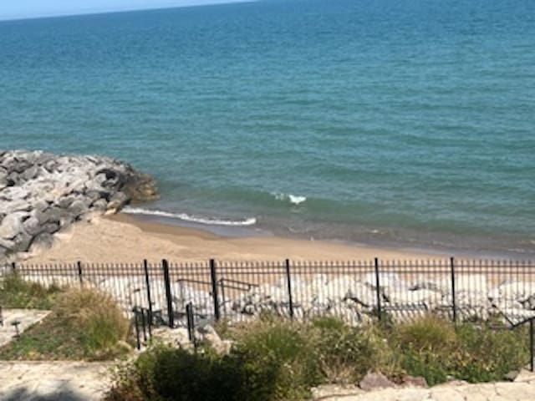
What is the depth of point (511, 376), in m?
13.047
